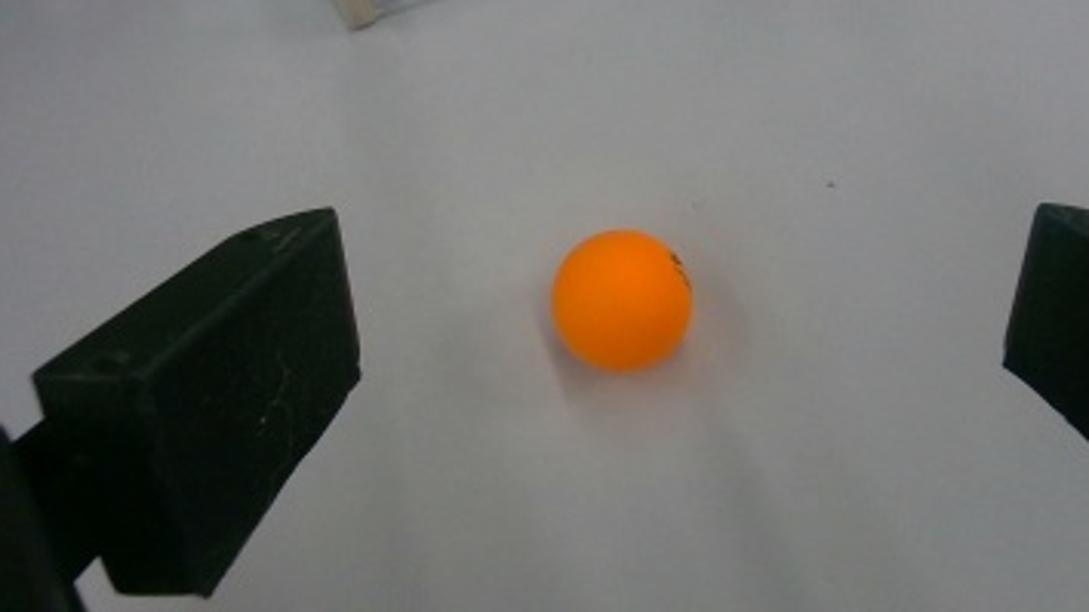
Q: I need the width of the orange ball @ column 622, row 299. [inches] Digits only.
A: 1.5
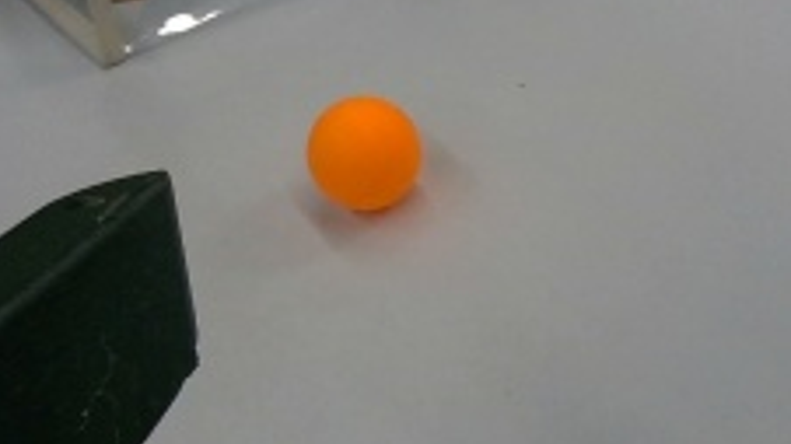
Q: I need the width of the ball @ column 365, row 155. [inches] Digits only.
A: 1.5
